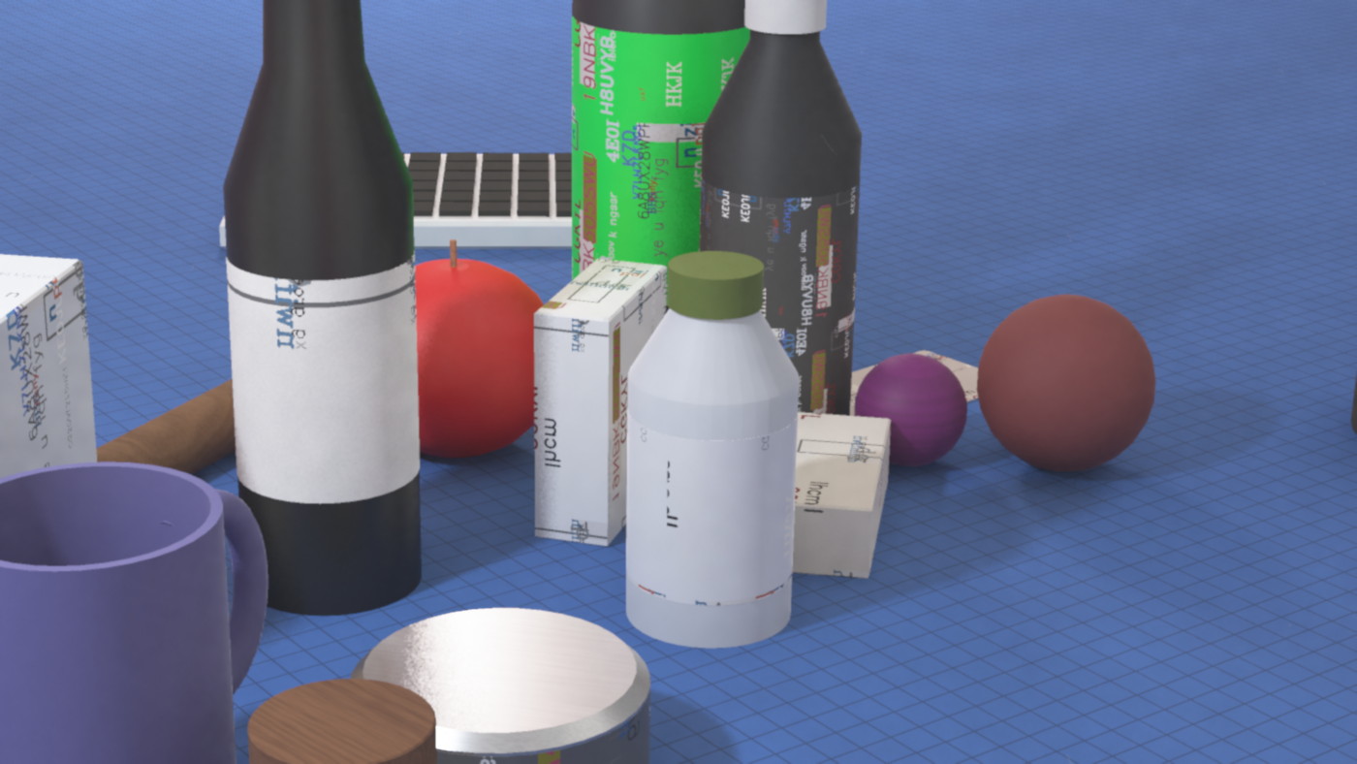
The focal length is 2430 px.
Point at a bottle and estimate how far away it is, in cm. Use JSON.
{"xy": [790, 192], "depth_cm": 88.9}
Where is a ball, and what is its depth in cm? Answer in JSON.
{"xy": [1066, 383], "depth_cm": 88.4}
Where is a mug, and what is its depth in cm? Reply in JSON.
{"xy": [124, 621], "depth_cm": 60.5}
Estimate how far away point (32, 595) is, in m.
0.60
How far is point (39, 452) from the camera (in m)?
0.71
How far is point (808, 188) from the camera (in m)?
0.89
